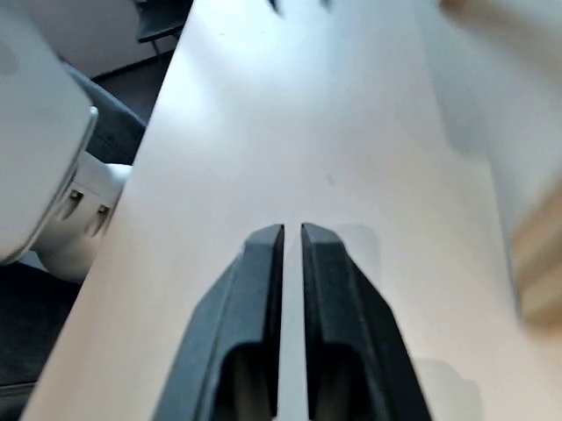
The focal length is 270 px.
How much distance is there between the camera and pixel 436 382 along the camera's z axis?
10.6 centimetres

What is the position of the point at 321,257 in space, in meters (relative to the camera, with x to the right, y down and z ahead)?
(0.010, 0.009, 0.072)

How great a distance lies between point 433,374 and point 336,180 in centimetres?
10.6

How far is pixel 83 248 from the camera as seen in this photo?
0.710 feet

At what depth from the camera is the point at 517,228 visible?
0.119 meters

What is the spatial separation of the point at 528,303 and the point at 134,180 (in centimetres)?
26.2

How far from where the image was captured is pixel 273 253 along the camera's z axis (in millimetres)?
74

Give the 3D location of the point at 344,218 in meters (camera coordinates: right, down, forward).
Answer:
(0.034, -0.003, 0.149)

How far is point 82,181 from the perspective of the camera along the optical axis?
201 mm

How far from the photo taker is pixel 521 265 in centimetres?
11.1

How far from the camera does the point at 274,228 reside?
0.088 metres

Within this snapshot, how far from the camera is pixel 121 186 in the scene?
0.233 m

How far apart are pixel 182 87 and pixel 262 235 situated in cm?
24.6

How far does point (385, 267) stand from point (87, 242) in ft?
0.740

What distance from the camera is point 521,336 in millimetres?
105

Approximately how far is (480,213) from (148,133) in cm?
26.3

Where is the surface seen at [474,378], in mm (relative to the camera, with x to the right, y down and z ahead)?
(74, 60, 103)
